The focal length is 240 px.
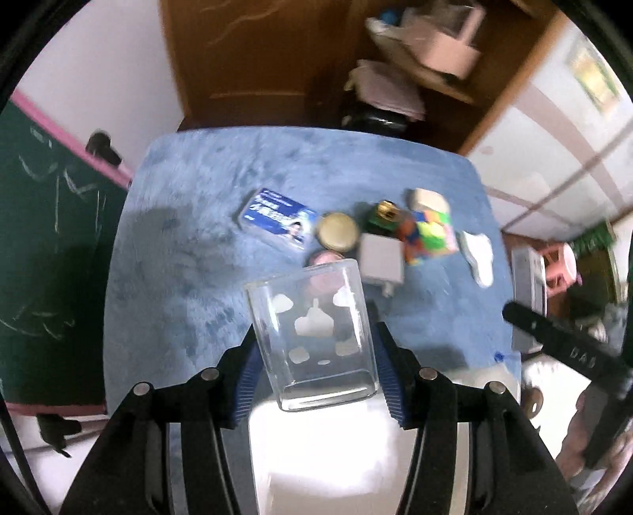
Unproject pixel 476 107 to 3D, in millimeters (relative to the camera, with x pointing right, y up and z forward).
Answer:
(487, 482, 508)

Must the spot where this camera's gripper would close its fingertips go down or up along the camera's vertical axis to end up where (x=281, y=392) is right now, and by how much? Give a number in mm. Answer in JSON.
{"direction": "down", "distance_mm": 26}

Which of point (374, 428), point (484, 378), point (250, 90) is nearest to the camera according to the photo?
point (484, 378)

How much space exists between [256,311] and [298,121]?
1437 mm

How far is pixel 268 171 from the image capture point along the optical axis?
336 millimetres

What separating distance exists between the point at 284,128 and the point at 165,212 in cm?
23.6

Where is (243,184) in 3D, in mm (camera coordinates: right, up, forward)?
(-106, 115, 323)

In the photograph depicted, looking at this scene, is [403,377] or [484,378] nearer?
[403,377]

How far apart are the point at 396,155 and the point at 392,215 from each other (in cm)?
15.2

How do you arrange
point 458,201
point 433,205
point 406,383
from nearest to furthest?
point 406,383, point 433,205, point 458,201

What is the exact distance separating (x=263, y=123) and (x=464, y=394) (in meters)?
1.513

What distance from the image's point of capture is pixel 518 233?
49.85 inches

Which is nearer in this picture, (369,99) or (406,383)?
(406,383)

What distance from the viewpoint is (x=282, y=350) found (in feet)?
0.341

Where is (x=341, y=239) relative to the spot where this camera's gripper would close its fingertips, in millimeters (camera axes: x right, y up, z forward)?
(30, 67, 174)

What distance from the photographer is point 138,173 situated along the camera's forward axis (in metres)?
0.308

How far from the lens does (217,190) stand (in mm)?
315

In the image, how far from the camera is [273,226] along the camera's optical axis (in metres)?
0.279

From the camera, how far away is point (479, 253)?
1.069 feet

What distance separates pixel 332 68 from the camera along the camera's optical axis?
909 mm

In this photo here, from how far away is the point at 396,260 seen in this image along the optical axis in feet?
0.948

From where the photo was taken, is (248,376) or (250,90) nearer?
(248,376)

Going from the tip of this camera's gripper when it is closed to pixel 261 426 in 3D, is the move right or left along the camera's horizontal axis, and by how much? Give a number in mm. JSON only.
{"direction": "left", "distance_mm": 46}

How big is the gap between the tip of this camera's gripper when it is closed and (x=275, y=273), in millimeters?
170

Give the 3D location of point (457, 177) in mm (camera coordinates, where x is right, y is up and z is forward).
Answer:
(271, 169, 391)

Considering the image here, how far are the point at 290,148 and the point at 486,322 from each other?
416mm

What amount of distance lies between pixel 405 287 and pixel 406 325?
0.050m
